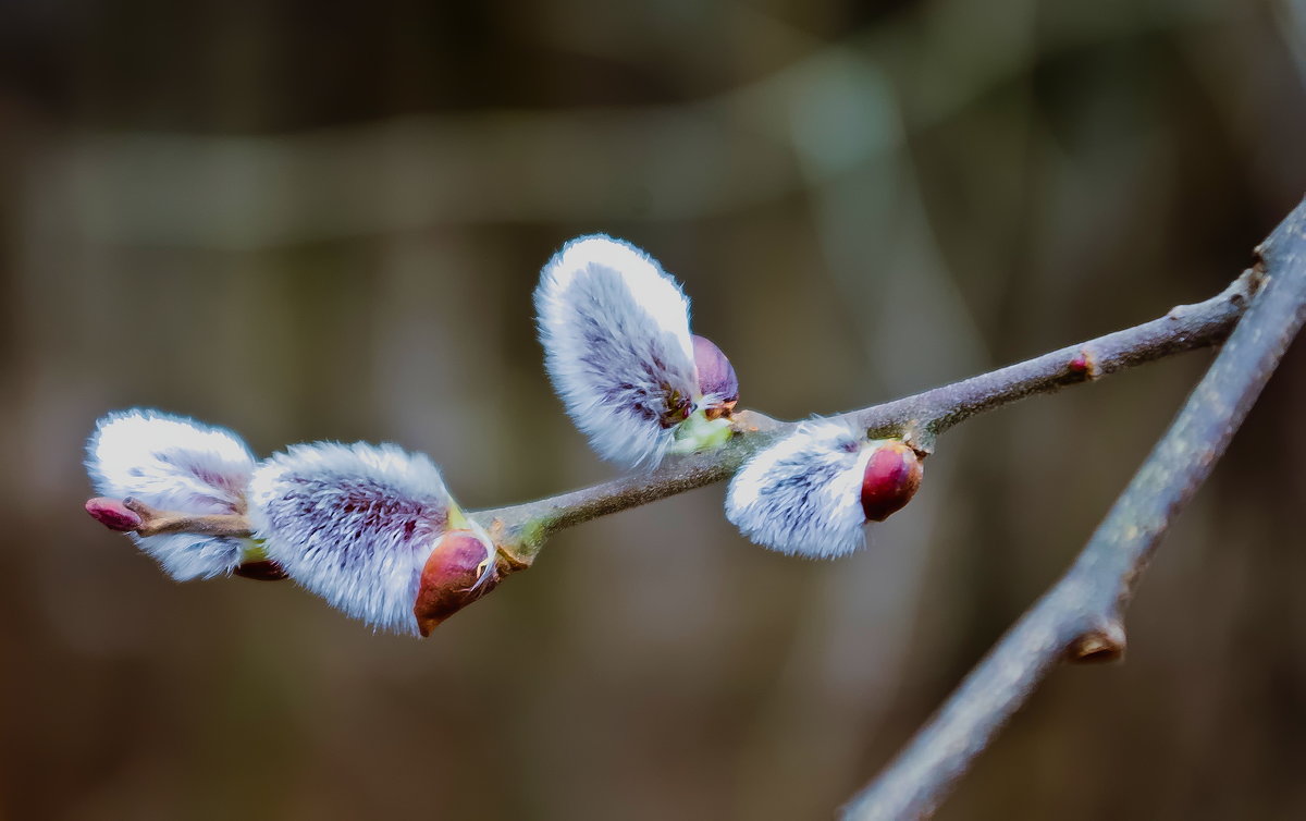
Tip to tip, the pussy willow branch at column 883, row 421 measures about 83 millimetres.
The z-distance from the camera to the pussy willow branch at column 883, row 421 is 80 millimetres.
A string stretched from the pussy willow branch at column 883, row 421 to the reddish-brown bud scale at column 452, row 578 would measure 34 millimetres.
